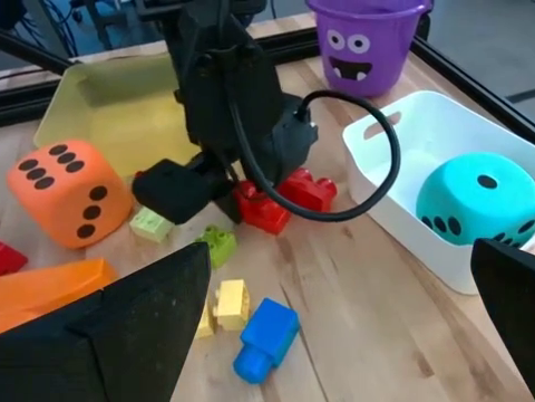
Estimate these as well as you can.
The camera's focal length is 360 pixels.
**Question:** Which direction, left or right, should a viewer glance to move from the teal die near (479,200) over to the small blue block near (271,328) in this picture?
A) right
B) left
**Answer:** B) left

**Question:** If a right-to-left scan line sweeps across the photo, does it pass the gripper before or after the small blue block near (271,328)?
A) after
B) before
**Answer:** B) before

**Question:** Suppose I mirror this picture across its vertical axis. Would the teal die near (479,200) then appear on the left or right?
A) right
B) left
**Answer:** B) left

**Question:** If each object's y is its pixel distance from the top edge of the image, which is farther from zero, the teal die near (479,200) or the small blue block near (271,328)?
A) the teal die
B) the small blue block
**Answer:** B) the small blue block

